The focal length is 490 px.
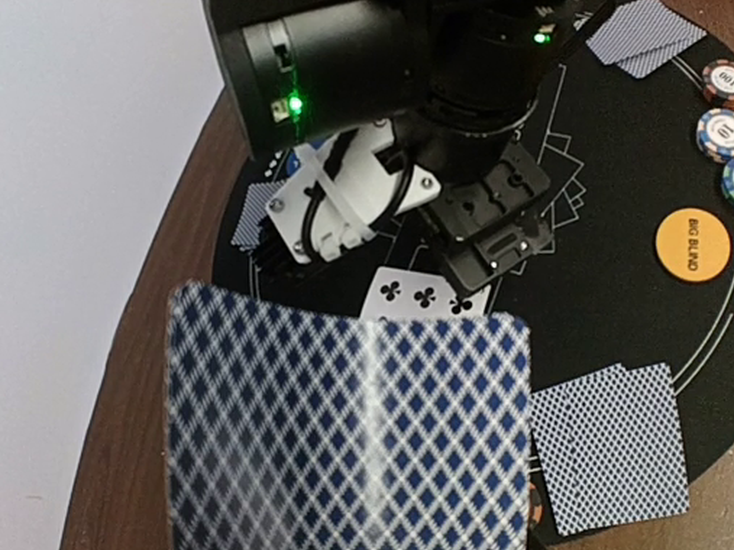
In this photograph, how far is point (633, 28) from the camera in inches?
12.85

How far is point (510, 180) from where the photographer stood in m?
0.228

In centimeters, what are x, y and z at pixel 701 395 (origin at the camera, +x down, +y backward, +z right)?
(6.7, -22.2, 18.6)

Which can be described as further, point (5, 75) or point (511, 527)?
point (5, 75)

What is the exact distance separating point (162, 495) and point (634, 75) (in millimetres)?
511

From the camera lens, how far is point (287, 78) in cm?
12.4

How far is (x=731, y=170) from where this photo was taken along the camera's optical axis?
0.246 metres

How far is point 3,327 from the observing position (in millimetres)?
376

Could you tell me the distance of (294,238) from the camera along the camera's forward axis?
0.734 feet

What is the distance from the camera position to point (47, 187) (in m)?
0.404

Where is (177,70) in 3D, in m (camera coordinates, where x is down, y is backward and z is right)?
(-0.242, -0.513, -0.224)

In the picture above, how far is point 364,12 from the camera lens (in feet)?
0.402

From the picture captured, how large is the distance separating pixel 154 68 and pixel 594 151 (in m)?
0.466

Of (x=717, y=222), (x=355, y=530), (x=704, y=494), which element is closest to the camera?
(x=355, y=530)

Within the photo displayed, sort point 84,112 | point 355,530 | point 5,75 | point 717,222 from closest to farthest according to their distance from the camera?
point 355,530
point 717,222
point 5,75
point 84,112

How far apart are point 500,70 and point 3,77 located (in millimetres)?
452

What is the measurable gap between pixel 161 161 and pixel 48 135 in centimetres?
13.9

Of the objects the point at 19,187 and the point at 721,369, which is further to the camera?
the point at 19,187

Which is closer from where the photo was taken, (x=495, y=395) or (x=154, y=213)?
(x=495, y=395)

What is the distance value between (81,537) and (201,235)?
0.343 m

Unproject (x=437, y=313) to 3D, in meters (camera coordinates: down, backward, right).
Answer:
(0.025, -0.315, 0.046)

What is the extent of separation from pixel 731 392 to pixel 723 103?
197mm

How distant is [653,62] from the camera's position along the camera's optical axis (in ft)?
1.007
